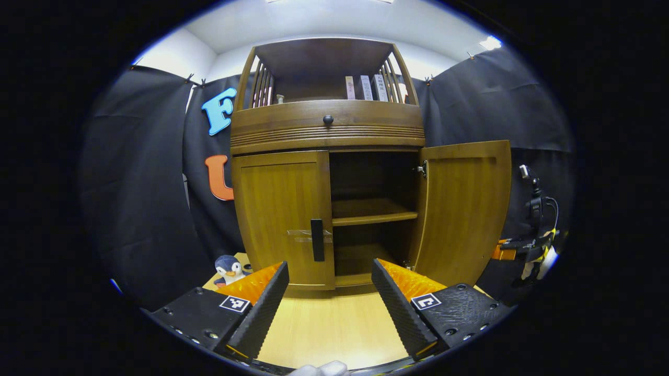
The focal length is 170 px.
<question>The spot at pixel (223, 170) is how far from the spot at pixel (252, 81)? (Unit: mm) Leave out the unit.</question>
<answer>666</answer>
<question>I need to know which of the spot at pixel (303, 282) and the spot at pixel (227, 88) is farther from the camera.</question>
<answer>spot at pixel (227, 88)</answer>
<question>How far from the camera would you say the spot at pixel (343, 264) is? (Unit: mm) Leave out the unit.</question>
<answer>634</answer>
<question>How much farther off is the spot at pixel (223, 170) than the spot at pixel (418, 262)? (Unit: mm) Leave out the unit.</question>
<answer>361</answer>
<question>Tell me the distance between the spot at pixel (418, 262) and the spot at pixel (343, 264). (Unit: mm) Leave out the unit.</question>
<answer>313</answer>
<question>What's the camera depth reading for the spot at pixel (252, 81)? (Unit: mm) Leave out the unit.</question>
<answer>755</answer>
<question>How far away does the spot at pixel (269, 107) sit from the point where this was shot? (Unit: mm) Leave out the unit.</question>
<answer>386</answer>
